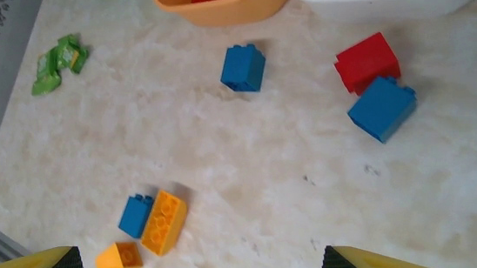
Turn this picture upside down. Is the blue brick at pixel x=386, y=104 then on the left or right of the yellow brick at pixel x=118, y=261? Left
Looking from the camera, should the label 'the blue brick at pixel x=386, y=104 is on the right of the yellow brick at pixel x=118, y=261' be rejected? No
